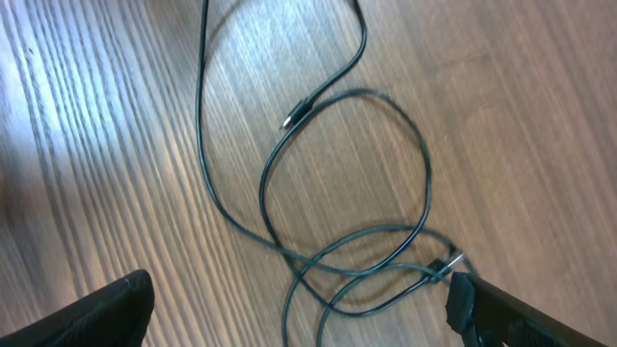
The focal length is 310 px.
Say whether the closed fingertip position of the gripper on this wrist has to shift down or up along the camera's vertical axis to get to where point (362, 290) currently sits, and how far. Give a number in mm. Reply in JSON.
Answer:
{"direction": "down", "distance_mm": 50}

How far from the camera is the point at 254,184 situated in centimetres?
22.4

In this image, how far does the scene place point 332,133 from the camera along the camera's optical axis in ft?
0.738

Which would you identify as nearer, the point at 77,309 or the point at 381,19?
the point at 77,309

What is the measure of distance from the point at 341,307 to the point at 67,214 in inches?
8.18

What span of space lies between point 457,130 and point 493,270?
0.346 ft

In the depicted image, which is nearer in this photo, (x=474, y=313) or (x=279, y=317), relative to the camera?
(x=474, y=313)

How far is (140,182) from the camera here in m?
0.223

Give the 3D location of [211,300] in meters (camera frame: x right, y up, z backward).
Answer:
(-0.067, -0.091, -0.223)

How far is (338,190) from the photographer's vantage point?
22.5 centimetres

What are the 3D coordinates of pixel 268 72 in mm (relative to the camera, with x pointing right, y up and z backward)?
(-26, 72, -225)

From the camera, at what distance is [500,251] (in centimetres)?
22.7

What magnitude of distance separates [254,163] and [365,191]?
83 mm

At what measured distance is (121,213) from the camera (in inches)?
8.76

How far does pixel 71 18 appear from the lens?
0.223 m

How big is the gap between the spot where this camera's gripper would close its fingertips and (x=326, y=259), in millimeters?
133

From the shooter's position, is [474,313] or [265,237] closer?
[474,313]

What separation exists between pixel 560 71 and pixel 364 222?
183 millimetres

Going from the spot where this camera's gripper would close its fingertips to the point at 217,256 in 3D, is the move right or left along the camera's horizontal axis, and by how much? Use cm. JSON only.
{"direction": "left", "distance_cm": 6.3}

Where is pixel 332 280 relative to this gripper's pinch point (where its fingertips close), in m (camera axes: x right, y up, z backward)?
(0.019, -0.043, -0.130)

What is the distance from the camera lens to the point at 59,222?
0.728ft

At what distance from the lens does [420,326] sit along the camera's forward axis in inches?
8.86

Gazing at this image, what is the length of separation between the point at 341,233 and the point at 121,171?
0.164 meters

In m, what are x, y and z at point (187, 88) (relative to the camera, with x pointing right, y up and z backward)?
(-0.084, 0.061, -0.224)

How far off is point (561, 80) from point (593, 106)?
3.0 centimetres
